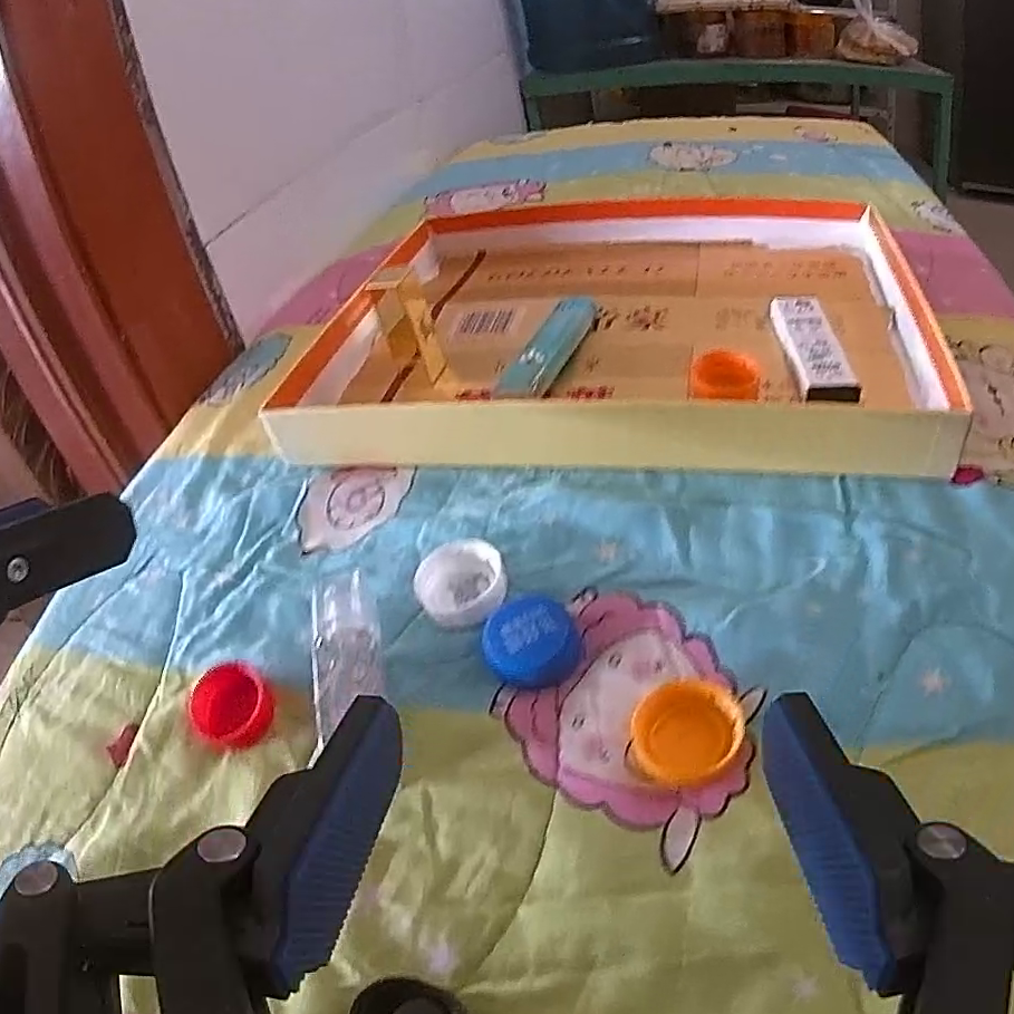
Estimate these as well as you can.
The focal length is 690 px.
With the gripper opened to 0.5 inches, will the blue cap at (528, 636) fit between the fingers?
no
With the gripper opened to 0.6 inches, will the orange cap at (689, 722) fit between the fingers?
no
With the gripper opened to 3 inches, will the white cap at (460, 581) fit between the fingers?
yes
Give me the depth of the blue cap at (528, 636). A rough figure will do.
Looks like 8 inches.
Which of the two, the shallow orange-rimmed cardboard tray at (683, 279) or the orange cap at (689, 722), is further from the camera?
I think the shallow orange-rimmed cardboard tray.
